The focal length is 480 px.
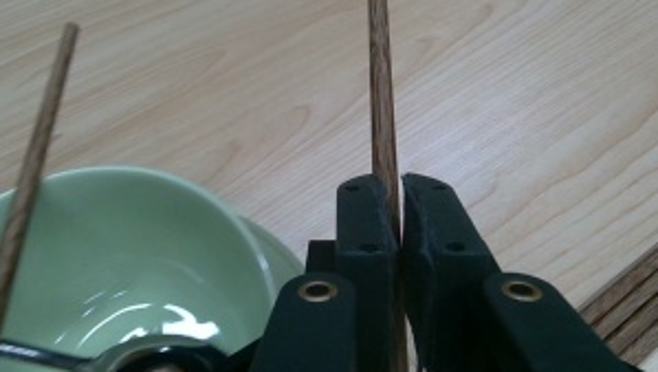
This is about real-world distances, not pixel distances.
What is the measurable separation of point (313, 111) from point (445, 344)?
19.0 cm

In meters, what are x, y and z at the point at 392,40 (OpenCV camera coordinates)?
(0.037, -0.085, 0.277)

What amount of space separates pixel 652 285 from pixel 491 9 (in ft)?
0.58

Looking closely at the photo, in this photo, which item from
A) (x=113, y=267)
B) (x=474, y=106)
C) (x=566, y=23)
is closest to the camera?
(x=113, y=267)

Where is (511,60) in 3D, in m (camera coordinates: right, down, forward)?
(0.103, -0.071, 0.266)

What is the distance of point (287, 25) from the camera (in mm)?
287

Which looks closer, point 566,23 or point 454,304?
point 454,304

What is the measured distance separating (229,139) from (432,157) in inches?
4.07

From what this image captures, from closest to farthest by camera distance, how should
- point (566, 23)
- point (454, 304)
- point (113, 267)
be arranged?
1. point (454, 304)
2. point (113, 267)
3. point (566, 23)

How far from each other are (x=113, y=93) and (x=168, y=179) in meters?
0.14

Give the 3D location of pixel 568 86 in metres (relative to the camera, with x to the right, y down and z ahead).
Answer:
(0.131, -0.054, 0.255)

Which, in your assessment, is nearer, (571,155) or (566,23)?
(571,155)

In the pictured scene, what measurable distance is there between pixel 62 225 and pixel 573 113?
0.787ft

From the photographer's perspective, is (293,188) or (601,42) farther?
(601,42)

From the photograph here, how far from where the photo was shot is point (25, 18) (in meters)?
0.30

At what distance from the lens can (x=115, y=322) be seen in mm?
189

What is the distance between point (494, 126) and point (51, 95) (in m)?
0.24

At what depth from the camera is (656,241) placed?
0.687 feet

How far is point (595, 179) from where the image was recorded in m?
0.23

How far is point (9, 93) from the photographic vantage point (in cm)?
26.9

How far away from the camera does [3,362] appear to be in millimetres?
170

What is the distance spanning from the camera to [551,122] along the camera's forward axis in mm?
244

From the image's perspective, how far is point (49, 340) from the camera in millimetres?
180
